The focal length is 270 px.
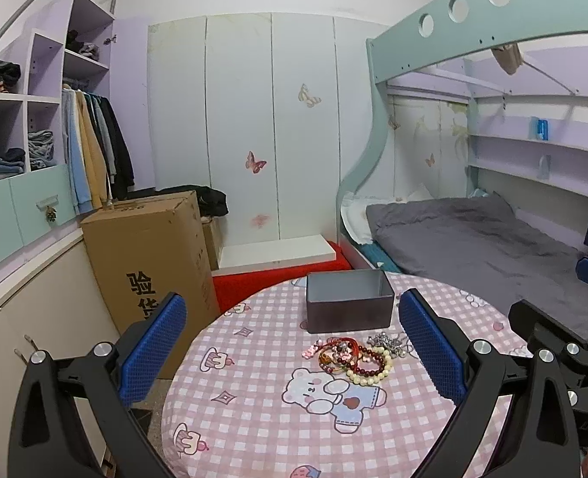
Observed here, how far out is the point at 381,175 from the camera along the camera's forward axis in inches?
64.79

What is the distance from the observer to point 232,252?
1547 millimetres

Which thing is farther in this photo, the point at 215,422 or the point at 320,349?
the point at 320,349

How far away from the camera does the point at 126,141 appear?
121.5cm

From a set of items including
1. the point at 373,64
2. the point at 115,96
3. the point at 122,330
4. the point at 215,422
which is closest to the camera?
the point at 215,422

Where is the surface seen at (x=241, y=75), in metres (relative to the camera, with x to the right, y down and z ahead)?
(-0.305, -0.930, 1.297)

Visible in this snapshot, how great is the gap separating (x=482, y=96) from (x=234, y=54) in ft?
5.90

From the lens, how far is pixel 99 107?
3.095ft

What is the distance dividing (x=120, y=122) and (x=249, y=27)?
0.94 m

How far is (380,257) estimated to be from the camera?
1.25 meters

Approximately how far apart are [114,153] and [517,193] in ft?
8.19

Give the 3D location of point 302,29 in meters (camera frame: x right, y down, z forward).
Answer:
(0.055, -1.255, 1.244)

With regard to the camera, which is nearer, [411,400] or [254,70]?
[411,400]

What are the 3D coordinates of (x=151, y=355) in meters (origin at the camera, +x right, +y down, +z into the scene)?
(-0.050, 0.042, 0.078)

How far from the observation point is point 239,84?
4.310 feet

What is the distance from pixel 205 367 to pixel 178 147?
1362 millimetres

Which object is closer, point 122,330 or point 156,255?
point 156,255

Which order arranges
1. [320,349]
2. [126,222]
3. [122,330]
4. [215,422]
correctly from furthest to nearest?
[122,330], [126,222], [320,349], [215,422]

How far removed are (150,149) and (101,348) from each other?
155.1 cm

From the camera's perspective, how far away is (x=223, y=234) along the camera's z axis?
5.286 ft

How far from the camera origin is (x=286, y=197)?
1603mm

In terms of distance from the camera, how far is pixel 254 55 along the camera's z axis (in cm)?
126.3

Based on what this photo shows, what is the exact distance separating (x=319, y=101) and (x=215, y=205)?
0.85 meters
